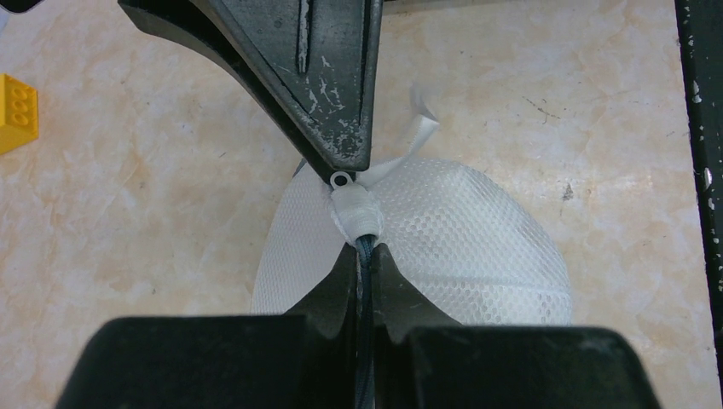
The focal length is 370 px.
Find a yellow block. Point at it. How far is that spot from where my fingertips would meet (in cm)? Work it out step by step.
Where the fingertips would meet: at (367, 252), depth: about 14.9 cm
Yellow block: at (19, 95), depth: about 38.2 cm
Ahead = object depth - fingertip depth = 38.2 - 14.9 = 23.3 cm
Right of the fingertips: about -36.5 cm
Down from the fingertips: about -13.3 cm
Straight-line distance = sqrt(ahead^2 + right^2 + down^2) = sqrt(23.3^2 + (-36.5)^2 + (-13.3)^2) = 45.3 cm
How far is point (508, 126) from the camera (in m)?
0.281
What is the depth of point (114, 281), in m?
0.318
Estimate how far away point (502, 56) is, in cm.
29.8
